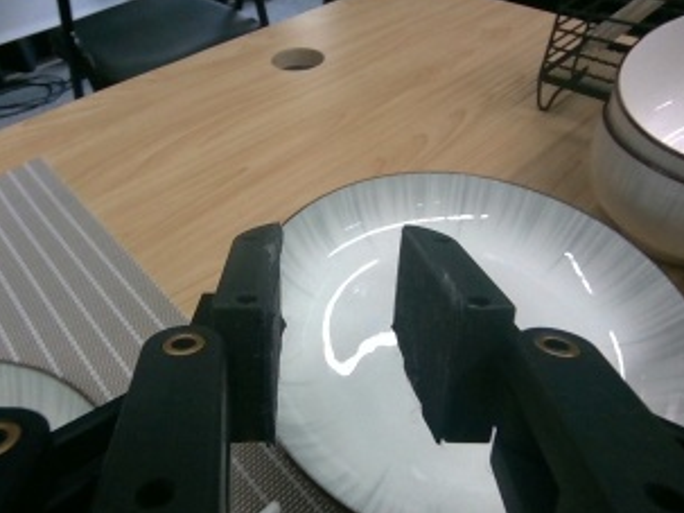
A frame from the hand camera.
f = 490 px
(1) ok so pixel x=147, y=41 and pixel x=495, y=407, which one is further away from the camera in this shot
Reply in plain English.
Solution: That's pixel x=147, y=41.
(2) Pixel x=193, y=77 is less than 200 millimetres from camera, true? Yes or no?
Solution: no
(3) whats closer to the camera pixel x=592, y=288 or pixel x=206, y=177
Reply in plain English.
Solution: Looks like pixel x=592, y=288.
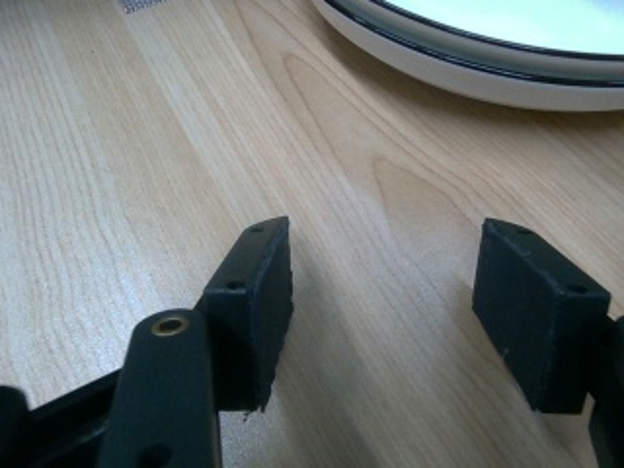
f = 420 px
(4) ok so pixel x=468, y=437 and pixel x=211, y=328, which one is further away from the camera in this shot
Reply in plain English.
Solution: That's pixel x=468, y=437.
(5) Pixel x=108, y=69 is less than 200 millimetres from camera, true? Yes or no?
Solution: yes
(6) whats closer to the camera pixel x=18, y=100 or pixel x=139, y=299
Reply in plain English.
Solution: Looks like pixel x=139, y=299.
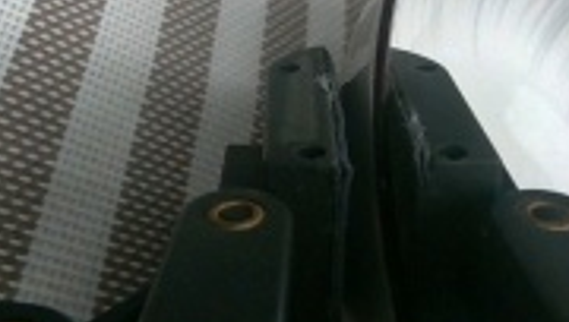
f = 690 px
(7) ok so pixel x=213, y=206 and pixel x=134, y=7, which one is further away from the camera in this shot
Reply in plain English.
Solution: That's pixel x=134, y=7.
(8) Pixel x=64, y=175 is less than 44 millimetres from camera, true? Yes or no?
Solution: no
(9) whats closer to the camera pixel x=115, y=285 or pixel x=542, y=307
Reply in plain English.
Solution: Looks like pixel x=542, y=307.
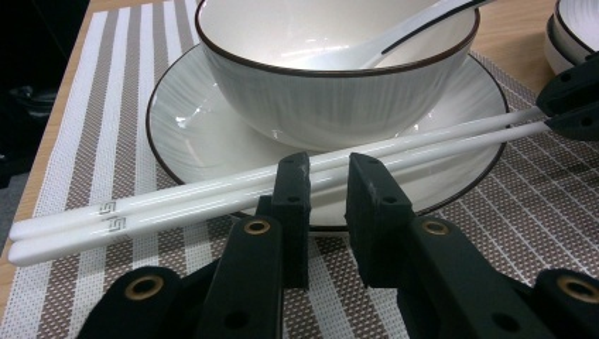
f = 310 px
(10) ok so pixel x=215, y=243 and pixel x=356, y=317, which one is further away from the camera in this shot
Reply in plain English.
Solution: That's pixel x=215, y=243.
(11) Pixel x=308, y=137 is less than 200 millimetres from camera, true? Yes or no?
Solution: yes
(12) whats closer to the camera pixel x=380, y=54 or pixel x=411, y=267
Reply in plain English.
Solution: Looks like pixel x=411, y=267.
